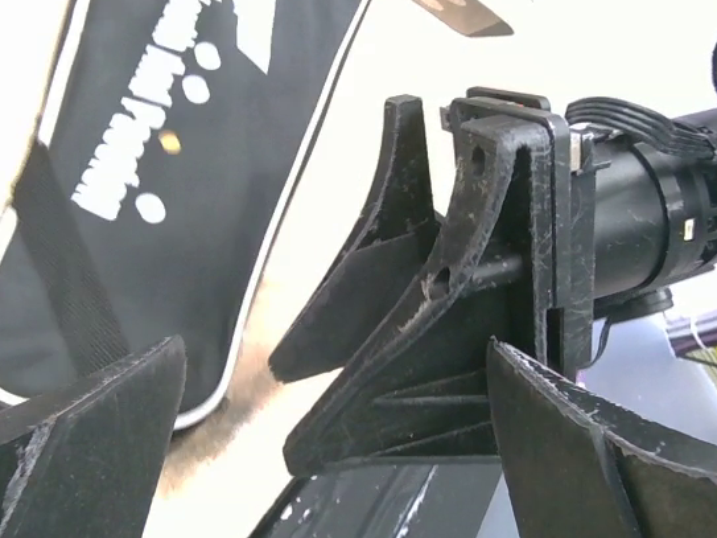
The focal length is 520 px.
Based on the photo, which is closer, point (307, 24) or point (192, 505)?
point (192, 505)

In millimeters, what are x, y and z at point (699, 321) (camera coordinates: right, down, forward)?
(421, 65, 626)

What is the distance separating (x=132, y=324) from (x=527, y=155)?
16.2cm

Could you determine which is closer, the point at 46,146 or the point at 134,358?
the point at 134,358

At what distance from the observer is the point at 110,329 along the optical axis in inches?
7.82

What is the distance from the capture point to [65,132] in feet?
0.731

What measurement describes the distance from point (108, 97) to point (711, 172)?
24.8 centimetres

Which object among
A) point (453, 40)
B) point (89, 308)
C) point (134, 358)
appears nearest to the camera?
point (134, 358)

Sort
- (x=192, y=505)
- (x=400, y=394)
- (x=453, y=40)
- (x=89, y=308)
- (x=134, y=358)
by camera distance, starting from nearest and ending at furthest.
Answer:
(x=134, y=358) → (x=400, y=394) → (x=89, y=308) → (x=192, y=505) → (x=453, y=40)

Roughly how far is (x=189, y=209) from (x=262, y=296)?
0.228ft

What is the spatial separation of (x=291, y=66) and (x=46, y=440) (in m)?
0.309

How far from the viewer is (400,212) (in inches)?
7.80

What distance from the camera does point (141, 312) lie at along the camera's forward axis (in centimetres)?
20.7

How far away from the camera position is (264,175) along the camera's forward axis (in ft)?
0.967

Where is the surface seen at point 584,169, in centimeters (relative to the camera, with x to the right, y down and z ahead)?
(5.8, -2.5, 13.1)

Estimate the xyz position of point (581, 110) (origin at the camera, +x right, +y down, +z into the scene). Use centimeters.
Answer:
(6.9, -4.9, 15.7)

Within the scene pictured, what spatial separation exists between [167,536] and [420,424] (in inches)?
5.18

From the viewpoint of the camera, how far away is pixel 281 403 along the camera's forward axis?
0.896ft

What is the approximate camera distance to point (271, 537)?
9.45 inches

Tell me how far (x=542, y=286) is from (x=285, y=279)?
7.60 inches

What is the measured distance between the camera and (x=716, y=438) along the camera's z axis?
1.999 ft

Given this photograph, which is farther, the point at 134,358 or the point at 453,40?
the point at 453,40

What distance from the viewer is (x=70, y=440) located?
89 mm
